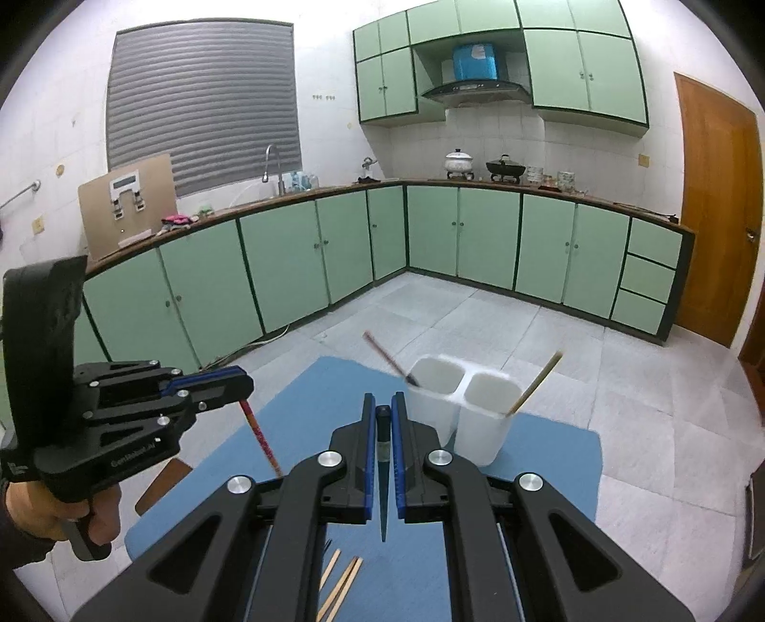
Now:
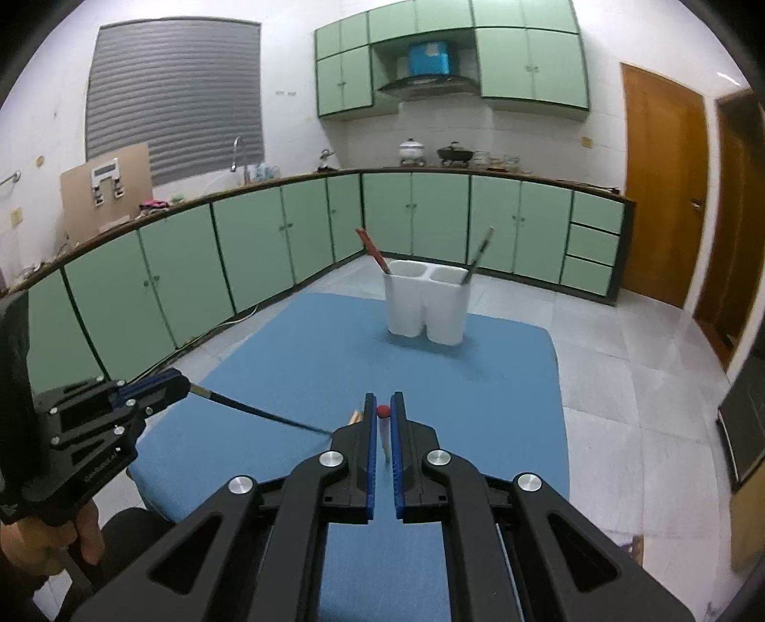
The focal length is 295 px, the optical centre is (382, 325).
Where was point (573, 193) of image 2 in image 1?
[630, 220]
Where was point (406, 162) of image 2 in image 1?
[453, 175]
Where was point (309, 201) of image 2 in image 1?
[347, 216]
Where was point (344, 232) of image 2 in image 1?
[385, 248]
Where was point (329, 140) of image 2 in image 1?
[372, 147]
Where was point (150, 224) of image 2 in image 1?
[171, 242]
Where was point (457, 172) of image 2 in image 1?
[507, 189]
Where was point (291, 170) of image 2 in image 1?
[331, 178]
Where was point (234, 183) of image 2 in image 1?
[268, 193]
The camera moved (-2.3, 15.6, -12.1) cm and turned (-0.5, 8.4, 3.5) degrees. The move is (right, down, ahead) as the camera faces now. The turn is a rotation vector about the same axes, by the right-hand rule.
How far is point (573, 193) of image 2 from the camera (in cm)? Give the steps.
Match in image 1: (630, 220)
Lens distortion: too large to triangulate
Depth by eye: about 147.2 cm
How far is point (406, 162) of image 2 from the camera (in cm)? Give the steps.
Match in image 1: (453, 175)
Lens distortion: too large to triangulate
Depth by eye: about 221.2 cm
